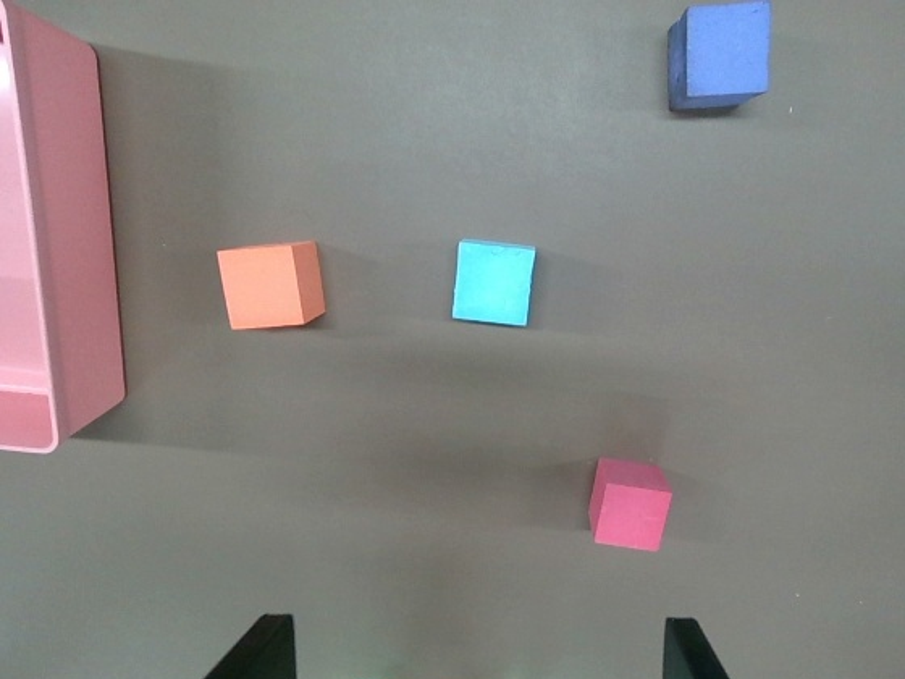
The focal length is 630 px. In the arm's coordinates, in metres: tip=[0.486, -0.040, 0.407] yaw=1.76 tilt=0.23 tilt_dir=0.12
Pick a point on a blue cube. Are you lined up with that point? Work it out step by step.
Blue cube: at (719, 41)
Going straight down, the gripper lands at: (517, 318)
Error right in the image: about 0.151 m
Error up in the image: about 0.208 m
Image right, in the arm's axes = (cos(yaw), sin(yaw)) = (cos(1.76), sin(1.76)) = (-0.188, 0.982)
Image up, in the arm's axes = (-sin(yaw), cos(yaw)) = (-0.982, -0.188)
Move = error right * image right + error up * image up = 0.151 * (-0.188, 0.982) + 0.208 * (-0.982, -0.188) = (-0.233, 0.109) m
Goal = tip + move = (0.486, -0.040) + (-0.233, 0.109) = (0.253, 0.069) m
Length of the move = sqrt((-0.233)^2 + 0.109^2) = 0.257 m
Lined up (within 0.02 m)? 0.257 >= 0.02, so no
